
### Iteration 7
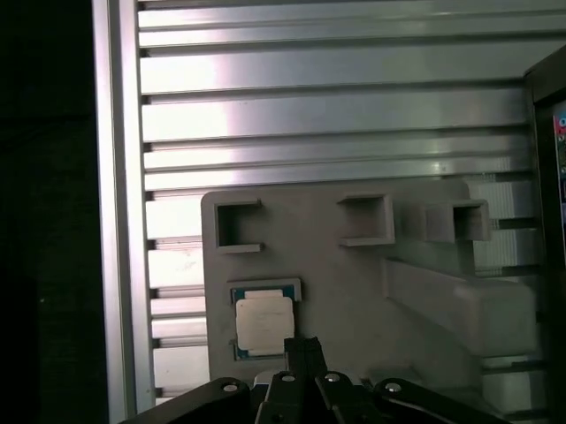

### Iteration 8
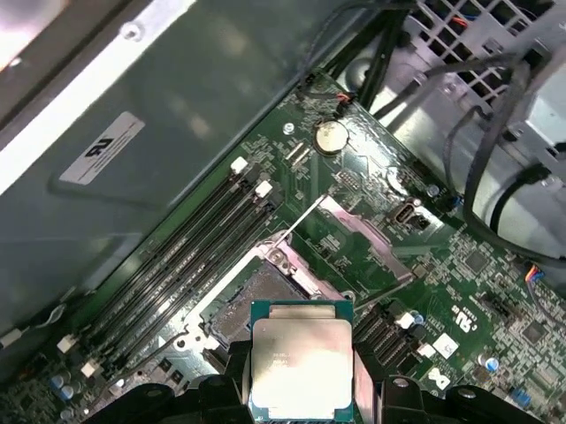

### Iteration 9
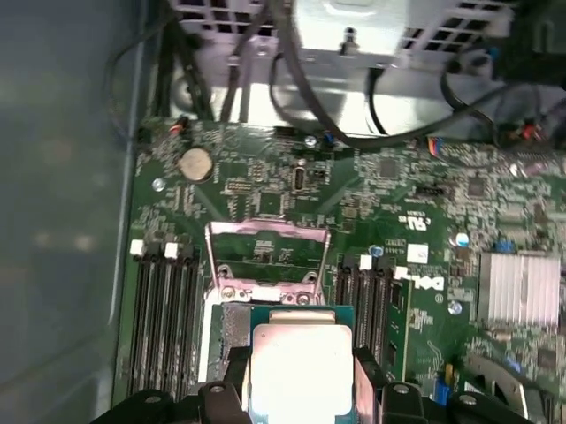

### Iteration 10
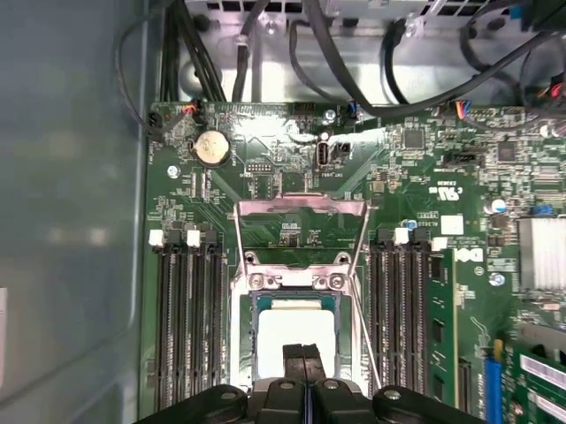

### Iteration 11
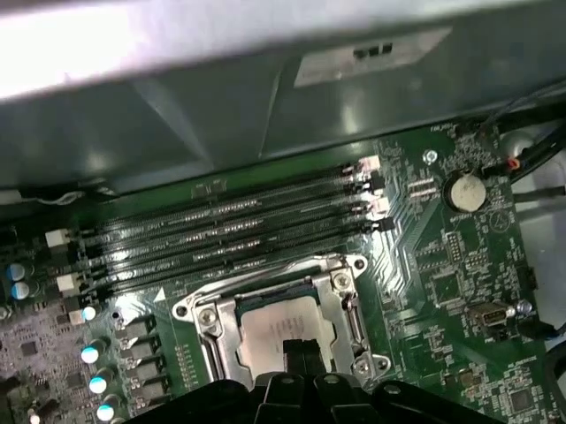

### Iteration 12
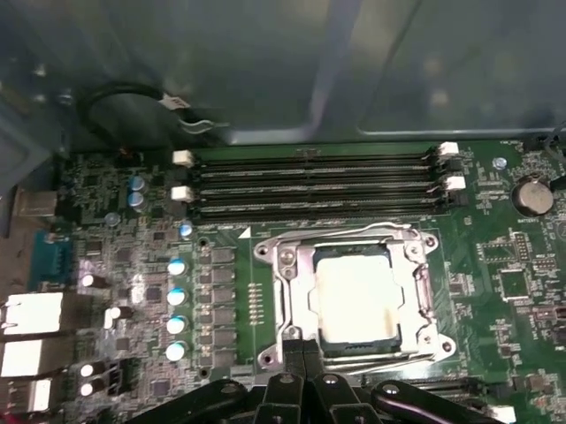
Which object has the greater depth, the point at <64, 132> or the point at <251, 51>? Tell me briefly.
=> Looks like the point at <64, 132>.
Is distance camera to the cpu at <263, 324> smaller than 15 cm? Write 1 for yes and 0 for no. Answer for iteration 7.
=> 0
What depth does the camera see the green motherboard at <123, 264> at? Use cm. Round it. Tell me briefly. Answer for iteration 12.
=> Roughly 19 cm from the viewpoint.
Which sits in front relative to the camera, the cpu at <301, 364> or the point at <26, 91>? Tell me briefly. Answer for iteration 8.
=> The point at <26, 91>, I think.
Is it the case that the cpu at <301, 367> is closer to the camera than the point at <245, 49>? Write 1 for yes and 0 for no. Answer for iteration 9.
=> 1
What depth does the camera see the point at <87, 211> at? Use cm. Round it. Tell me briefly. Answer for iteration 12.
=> 19 cm or so.
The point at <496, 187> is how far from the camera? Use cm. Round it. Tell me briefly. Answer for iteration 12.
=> Around 21 cm.
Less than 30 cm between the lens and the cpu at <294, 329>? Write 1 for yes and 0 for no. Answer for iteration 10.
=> 1
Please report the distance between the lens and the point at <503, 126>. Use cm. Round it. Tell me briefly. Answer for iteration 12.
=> Looks like 21 cm.
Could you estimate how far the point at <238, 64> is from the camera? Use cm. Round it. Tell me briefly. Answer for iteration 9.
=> Looks like 24 cm.
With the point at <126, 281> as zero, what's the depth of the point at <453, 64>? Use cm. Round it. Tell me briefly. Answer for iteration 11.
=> Roughly -8 cm.
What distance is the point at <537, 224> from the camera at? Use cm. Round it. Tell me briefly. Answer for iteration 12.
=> Depth: 20 cm.
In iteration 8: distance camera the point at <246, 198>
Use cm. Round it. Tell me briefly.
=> Around 22 cm.
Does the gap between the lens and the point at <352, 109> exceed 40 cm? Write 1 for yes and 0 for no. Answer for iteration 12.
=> 0
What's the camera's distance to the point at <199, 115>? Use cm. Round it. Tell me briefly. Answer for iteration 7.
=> Estimated at 29 cm.
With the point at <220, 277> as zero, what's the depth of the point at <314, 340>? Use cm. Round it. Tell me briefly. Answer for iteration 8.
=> Just about -7 cm.
